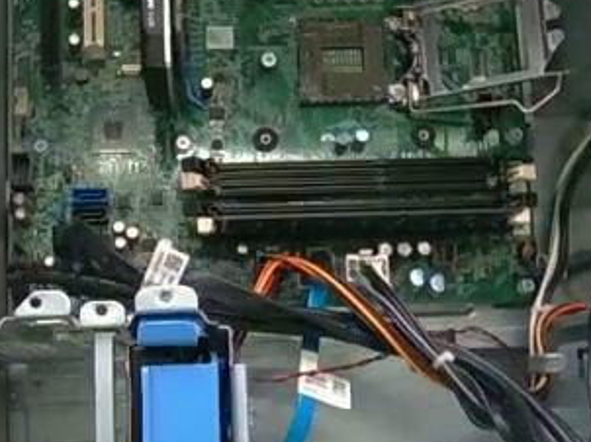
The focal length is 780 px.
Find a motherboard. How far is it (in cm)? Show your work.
Position in the image: (280, 49)
Opposite edges: (14, 70), (546, 77)
Size in the image = sqrt((546 - 14)^2 + (77 - 70)^2) = 532 px
True size: about 24.9 cm
Depth = focal length * true size / size in the image = 780 * 24.9 / 532 = 36.5 cm
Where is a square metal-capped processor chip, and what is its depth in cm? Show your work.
Position in the image: (341, 55)
Opposite edges: (298, 61), (386, 61)
Size in the image = 386 - 298 = 88 px
True size: about 4.2 cm
Depth = focal length * true size / size in the image = 780 * 4.2 / 88 = 37.2 cm
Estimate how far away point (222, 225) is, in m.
0.347
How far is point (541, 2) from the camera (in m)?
0.351
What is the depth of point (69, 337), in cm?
26.1
